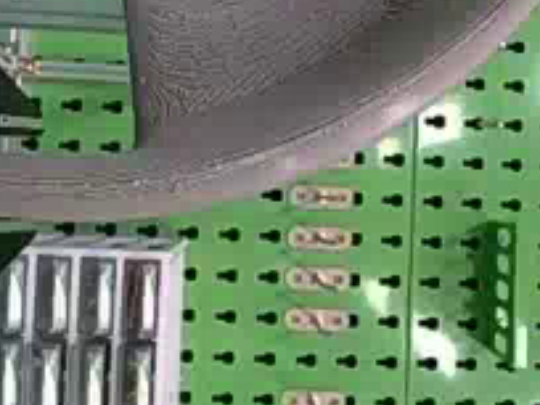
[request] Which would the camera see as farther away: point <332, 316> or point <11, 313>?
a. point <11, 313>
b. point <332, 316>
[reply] b
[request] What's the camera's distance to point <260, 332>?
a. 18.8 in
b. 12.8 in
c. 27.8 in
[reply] c
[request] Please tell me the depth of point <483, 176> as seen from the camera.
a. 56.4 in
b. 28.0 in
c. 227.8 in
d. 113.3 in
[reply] b
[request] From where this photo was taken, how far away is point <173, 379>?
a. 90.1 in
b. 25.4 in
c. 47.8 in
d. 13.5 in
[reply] b
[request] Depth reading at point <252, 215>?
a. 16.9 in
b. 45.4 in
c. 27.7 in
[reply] c
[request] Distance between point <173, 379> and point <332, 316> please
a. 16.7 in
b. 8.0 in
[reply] b
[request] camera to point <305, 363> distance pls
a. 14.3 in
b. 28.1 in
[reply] b
